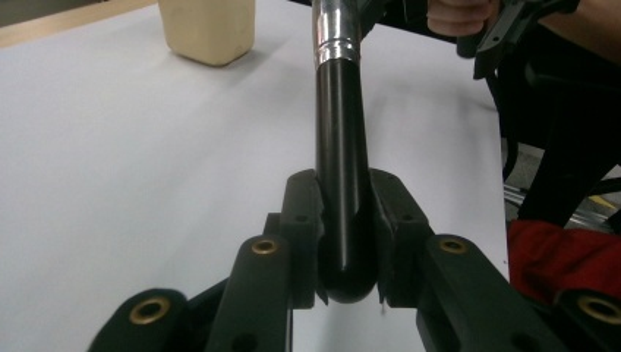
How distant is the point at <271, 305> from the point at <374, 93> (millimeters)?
Roughly 335 mm in a straight line.
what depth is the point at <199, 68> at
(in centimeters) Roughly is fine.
The camera is 35 cm from the point at <199, 68>.
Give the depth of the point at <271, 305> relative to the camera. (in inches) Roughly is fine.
It's roughly 2 in from the lens.
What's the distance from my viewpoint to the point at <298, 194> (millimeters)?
90 mm or so.
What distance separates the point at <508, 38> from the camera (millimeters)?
The point at <508, 38> sits about 176 mm away.
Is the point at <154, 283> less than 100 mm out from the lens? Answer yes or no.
No
